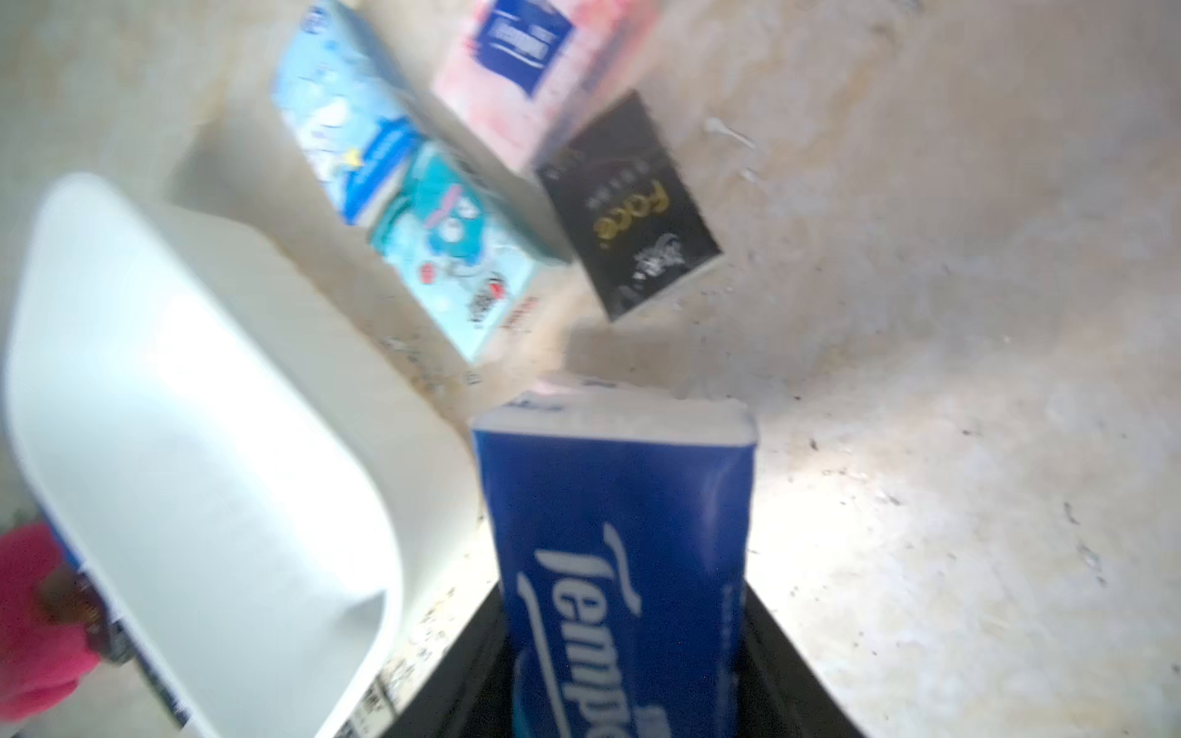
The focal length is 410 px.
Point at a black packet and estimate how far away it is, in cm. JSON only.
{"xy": [629, 216], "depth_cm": 14.0}
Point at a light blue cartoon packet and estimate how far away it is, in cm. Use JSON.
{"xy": [338, 80], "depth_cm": 16.5}
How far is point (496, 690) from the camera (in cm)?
6.9
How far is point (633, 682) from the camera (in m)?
0.070
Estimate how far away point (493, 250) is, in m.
0.152
